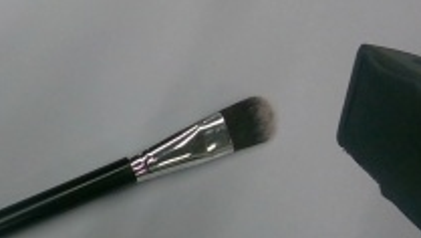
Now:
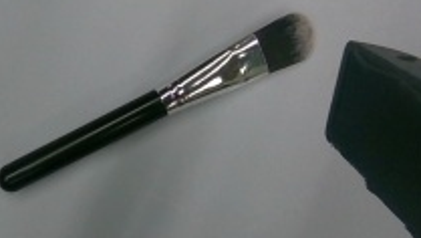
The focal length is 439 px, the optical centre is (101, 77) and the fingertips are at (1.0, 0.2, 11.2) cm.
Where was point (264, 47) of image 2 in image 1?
[230, 125]
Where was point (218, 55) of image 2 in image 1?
[187, 128]
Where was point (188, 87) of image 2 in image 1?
[157, 156]
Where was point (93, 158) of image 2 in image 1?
[63, 221]
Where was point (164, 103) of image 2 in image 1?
[134, 170]
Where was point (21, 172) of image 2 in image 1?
out of view
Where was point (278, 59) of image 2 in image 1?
[242, 138]
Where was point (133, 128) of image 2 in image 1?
[103, 191]
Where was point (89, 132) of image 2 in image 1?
[59, 192]
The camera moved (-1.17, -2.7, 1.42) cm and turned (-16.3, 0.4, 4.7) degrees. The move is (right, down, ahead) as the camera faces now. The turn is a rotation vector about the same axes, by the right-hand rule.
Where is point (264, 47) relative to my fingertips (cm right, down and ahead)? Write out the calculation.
Same point in image 1: (230, 125)
Lens distortion: small
Corrected for the turn = (230, 125) rotated by (16.3, -0.4, -4.7) degrees = (227, -12)
Parallax in y = -12 - 47 = -59 px
Pixels from centre = -12 - 77 = -89 px
Depth = (focal length * move down - pixels from centre * move ahead) / parallax = (439 * (-2.7) - (-89) * 1.42) / (-59) = (-1185.3 - (-126.38)) / (-59) = -1058.92 / (-59) = 17.9 cm
Right of the camera = (x - centre x) * depth / focal length = (264 - 101) * 17.9 / 439 = 6.6 cm
Down from the camera = (y - centre y) * depth / focal length = (47 - 77) * 17.9 / 439 = -1.2 cm
Offset = (right, down, depth) - fingertips = (6.6, -1.2, 17.9) - (1.0, 0.2, 11.2) = (5.6, -1.4, 6.7) cm
Would closing now pinch that exact spot? no
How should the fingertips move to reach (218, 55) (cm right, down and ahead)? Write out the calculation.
Same point in image 1: (187, 128)
Lens distortion: small
Corrected for the turn = (187, 128) rotated by (16.3, -0.4, -4.7) degrees = (183, -5)
Parallax in y = -5 - 55 = -60 px
Pixels from centre = -5 - 77 = -82 px
Depth = (focal length * move down - pixels from centre * move ahead) / parallax = (439 * (-2.7) - (-82) * 1.42) / (-60) = (-1185.3 - (-116.44)) / (-60) = -1068.86 / (-60) = 17.8 cm
Right of the camera = (x - centre x) * depth / focal length = (218 - 101) * 17.8 / 439 = 4.7 cm
Down from the camera = (y - centre y) * depth / focal length = (55 - 77) * 17.8 / 439 = -0.9 cm
Offset = (right, down, depth) - fingertips = (4.7, -0.9, 17.8) - (1.0, 0.2, 11.2) = (3.7, -1.1, 6.6) cm
Would closing now pinch that exact spot? no
